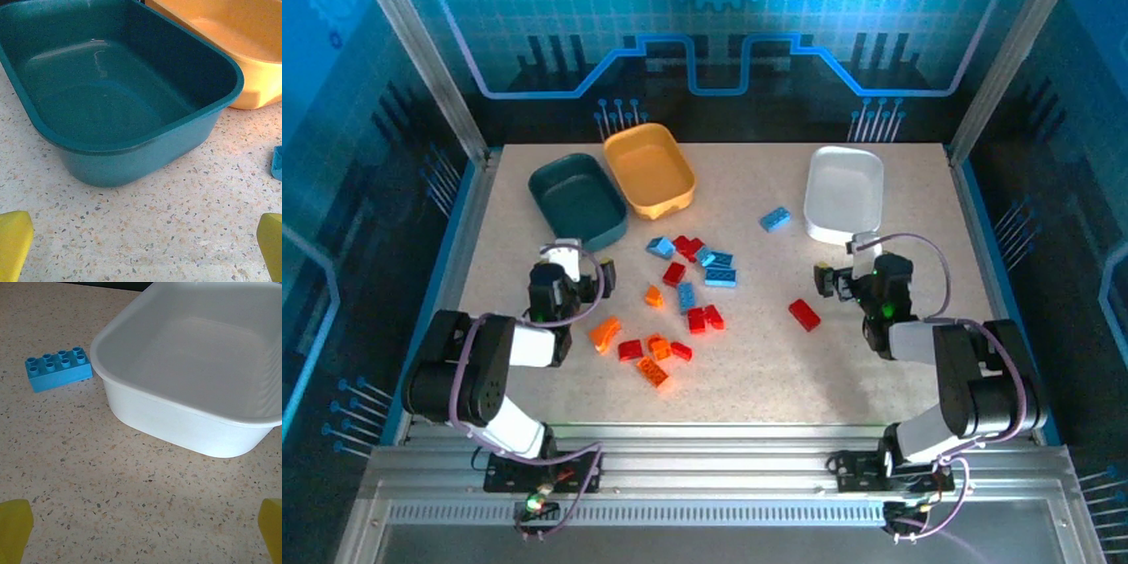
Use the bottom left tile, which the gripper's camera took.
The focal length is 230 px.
Given the spot at (164,488) and the lone blue brick at pixel (59,369), the farther one from the lens is the lone blue brick at pixel (59,369).
distance from the white tub at pixel (199,429) to the spot at (131,549) is roughly 9.3 cm
The white tub at pixel (199,429) is at a depth of 16.4 cm.
From the viewpoint of this photo, the spot at (131,549) is 15.1 cm away.
Out of the spot at (84,355) and the spot at (43,329), closest to the camera is the spot at (84,355).
Going straight from the spot at (84,355) to the lone blue brick at pixel (59,369) covers 3.2 cm.
Along the camera's viewing axis, the spot at (67,301) is 37.3 cm out.
Between the spot at (217,402) and the spot at (107,471), the one lying at greater depth is the spot at (217,402).
